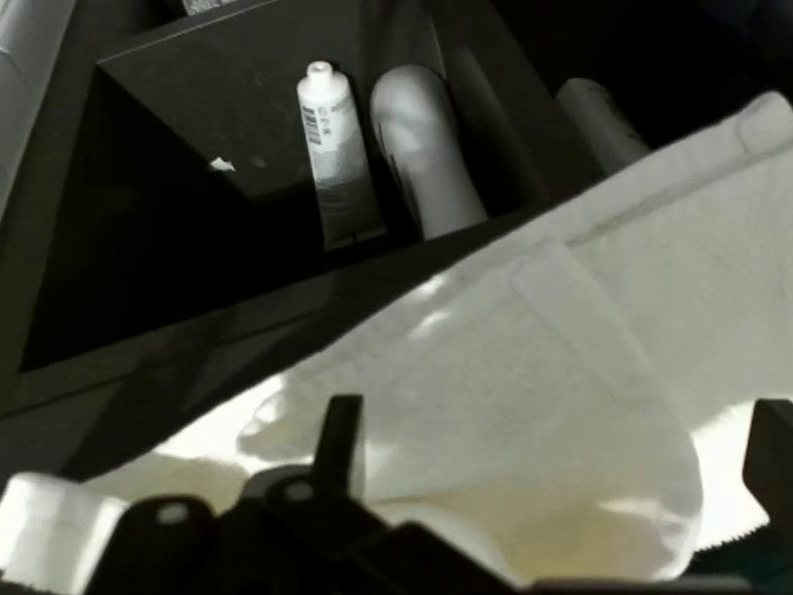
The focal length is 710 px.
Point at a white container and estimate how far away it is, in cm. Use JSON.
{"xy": [324, 90], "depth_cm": 41.0}
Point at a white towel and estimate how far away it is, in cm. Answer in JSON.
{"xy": [717, 285], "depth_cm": 17.6}
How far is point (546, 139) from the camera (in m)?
0.25
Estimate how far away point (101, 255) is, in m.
0.32
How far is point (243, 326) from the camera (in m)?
0.23
